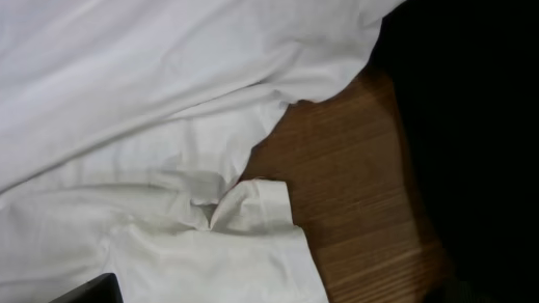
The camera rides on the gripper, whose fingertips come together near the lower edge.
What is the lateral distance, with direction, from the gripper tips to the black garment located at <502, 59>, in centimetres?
16.8 cm to the right

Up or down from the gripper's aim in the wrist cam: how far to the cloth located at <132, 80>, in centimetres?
2.3 cm up

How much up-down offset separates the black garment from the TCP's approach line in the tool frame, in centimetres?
3.9 cm up

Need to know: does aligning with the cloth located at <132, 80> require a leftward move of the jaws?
yep

